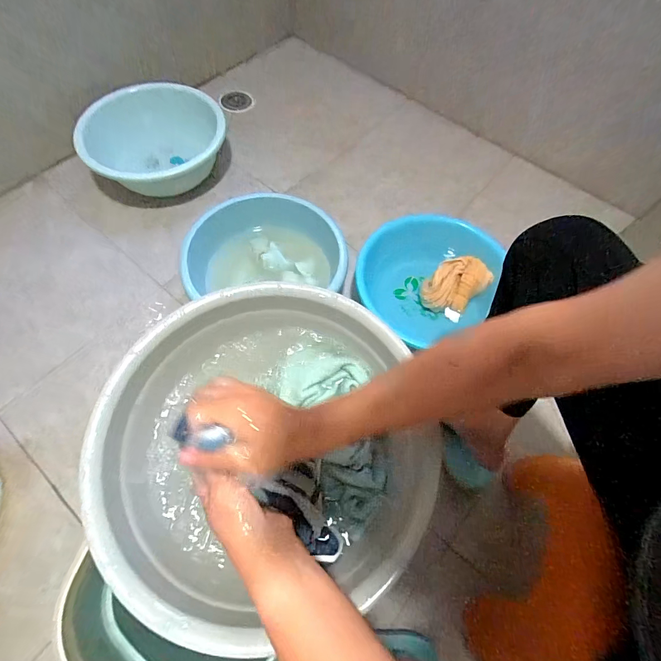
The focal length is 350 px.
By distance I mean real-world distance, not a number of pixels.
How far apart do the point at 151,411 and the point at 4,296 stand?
0.657m

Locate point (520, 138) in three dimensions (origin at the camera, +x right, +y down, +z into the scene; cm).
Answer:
(54.2, -54.9, 100.8)

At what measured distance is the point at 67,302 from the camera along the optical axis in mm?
762

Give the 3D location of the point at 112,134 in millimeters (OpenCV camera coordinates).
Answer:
(-513, -463, 832)

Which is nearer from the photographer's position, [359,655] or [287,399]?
[359,655]

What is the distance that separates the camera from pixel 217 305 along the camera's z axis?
404 mm

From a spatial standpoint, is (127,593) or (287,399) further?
(287,399)

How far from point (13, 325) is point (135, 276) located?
25.9cm

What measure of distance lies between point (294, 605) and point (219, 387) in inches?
7.02

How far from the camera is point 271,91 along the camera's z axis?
1.042 meters

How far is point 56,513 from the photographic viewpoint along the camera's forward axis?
62.3cm

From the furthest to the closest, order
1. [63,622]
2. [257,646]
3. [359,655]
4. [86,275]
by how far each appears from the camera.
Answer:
1. [86,275]
2. [63,622]
3. [257,646]
4. [359,655]

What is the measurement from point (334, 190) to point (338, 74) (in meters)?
0.336

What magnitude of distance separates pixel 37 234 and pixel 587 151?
1382 millimetres

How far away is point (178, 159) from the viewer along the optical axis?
0.891m

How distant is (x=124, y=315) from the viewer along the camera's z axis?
0.770 metres

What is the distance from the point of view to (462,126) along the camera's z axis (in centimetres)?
104.4

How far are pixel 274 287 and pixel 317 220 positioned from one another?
43.8 cm

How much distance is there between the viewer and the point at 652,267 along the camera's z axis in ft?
0.736

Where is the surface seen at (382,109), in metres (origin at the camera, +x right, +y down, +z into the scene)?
(0.152, -0.646, 1.032)

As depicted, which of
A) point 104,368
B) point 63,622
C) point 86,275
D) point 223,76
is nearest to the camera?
point 63,622

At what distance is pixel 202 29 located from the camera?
0.862 metres

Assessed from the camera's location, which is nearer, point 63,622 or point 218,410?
point 218,410
